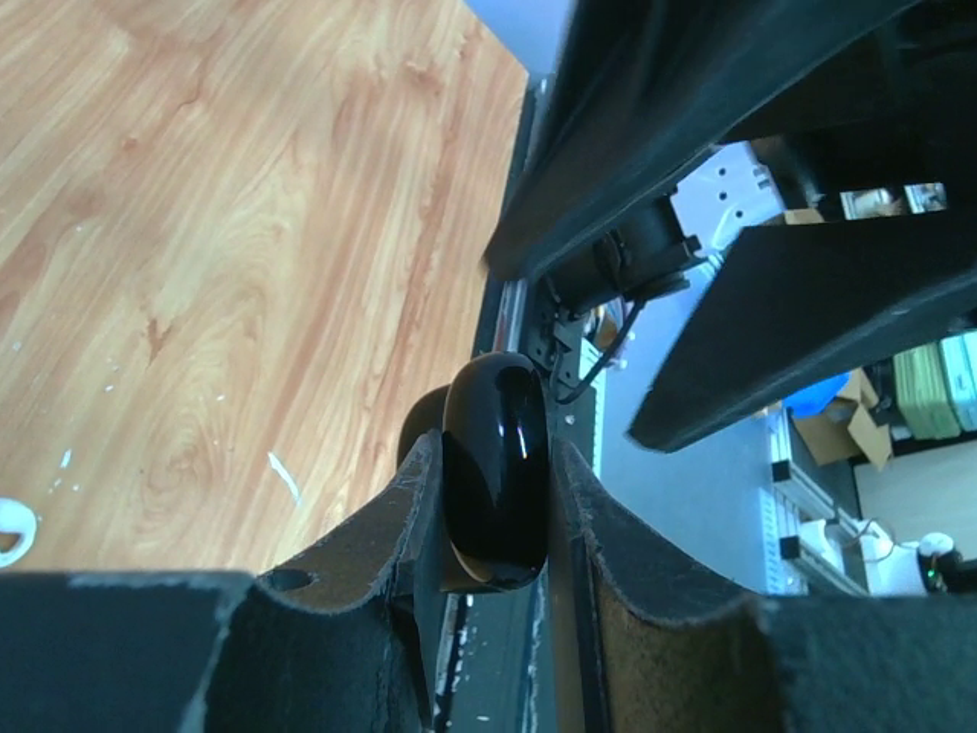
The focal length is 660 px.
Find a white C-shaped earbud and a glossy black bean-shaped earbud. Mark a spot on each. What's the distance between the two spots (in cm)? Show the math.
White C-shaped earbud: pixel (6, 515), depth ~ 25.8 cm
Glossy black bean-shaped earbud: pixel (496, 420), depth ~ 13.7 cm
Offset in the image plane ~ 20.1 cm
Depth offset = 25.8 - 13.7 = 12.1 cm
Straight-line distance = sqrt(offset in the image plane**2 + depth offset**2) = sqrt(20.1**2 + 12.1**2) = 23.5 cm
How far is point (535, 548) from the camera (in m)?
0.133
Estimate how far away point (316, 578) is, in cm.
7.3
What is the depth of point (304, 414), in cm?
38.8
